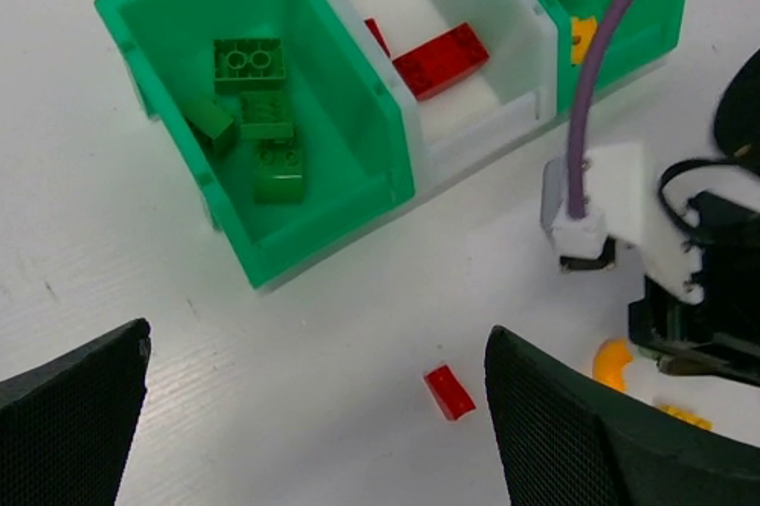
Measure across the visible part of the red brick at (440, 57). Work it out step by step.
Real span ≈ 3.6 cm
Edges: (431, 39), (454, 84)
Span in the image = √((454 - 431)² + (84 - 39)²) = 51 px
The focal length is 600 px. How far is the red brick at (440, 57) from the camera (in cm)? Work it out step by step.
Depth = focal length × real span / span in the image = 600 × 3.6 / 51 = 42.4 cm
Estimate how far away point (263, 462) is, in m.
0.36
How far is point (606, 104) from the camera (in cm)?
45.6
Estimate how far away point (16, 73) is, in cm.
39.8
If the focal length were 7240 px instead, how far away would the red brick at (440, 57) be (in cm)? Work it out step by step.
Depth = focal length × real span / span in the image = 7240 × 3.6 / 51 = 511.1 cm
